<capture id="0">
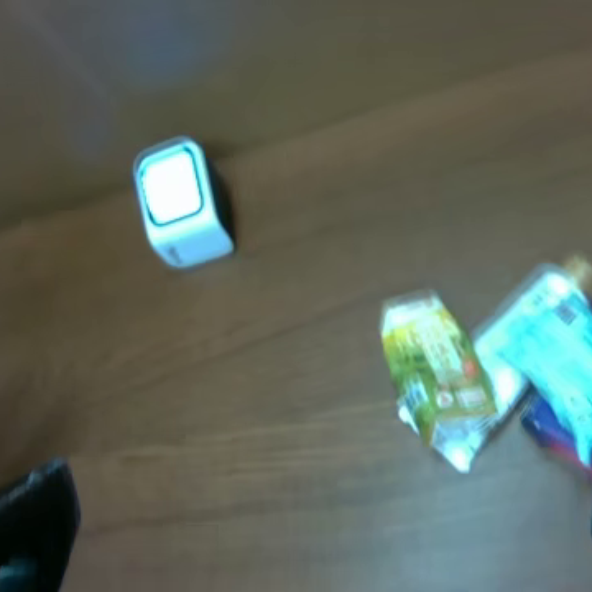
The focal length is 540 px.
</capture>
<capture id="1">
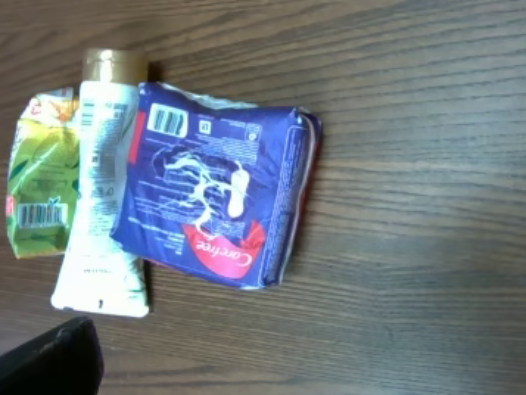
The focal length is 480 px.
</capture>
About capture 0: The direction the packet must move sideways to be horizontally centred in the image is left.
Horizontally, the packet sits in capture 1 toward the left.
